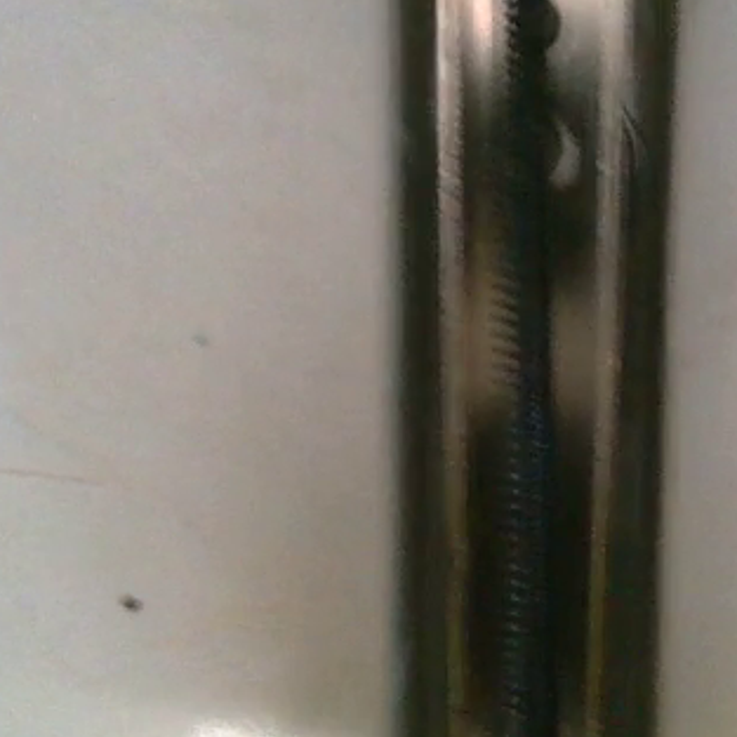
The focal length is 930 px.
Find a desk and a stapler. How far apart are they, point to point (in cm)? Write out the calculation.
Desk: pixel (22, 253), depth ≈ 9.7 cm
Stapler: pixel (526, 366), depth ≈ 8.3 cm
Difference in the image plane ≈ 5.4 cm
Depth difference = 9.7 - 8.3 = 1.4 cm
Distance = sqrt(difference in the image plane^2 + depth difference^2) = sqrt(5.4^2 + 1.4^2) = 5.6 cm
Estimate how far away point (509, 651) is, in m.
0.086
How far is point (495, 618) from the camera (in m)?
0.086
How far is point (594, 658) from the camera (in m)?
0.086
